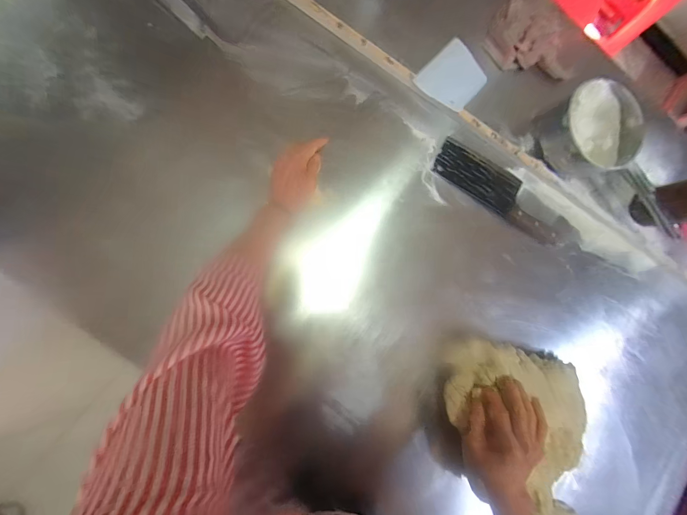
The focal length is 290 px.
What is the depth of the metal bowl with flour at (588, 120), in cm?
54.6
